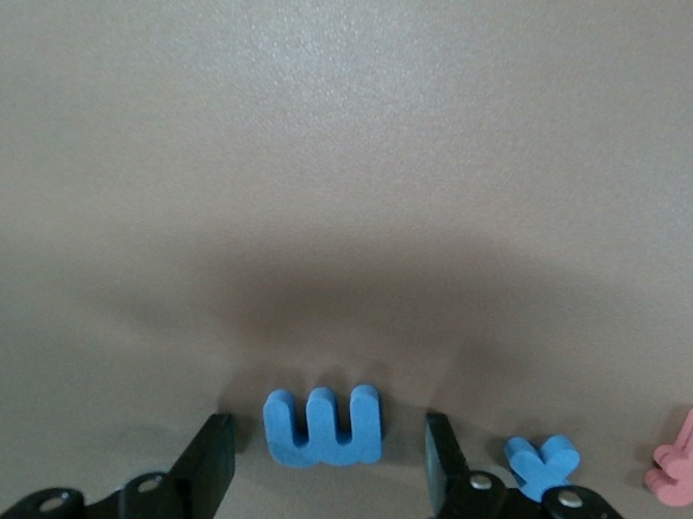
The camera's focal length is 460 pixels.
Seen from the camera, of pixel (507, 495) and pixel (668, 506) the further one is pixel (668, 506).
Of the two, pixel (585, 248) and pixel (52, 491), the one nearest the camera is pixel (52, 491).
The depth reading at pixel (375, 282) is fourteen centimetres.
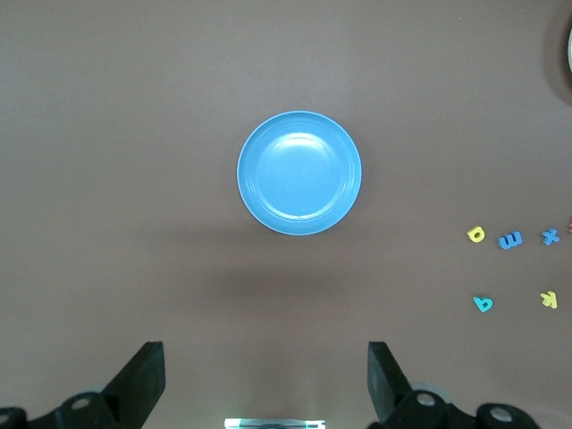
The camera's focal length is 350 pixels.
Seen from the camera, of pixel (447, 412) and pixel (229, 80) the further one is pixel (229, 80).
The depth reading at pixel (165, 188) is fifty-seven centimetres.
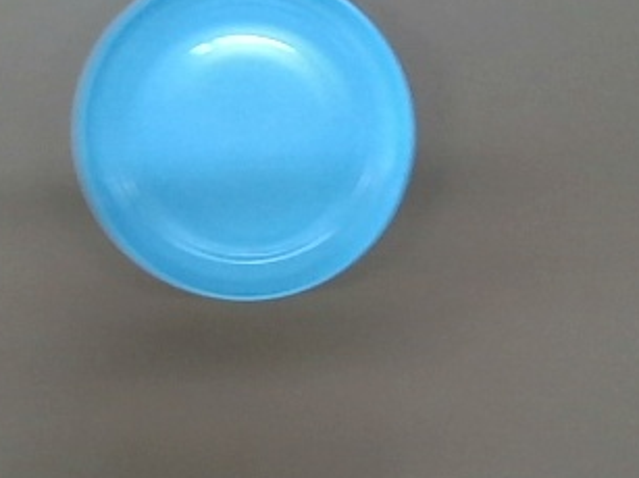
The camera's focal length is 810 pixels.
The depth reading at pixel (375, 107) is forty-nine centimetres.
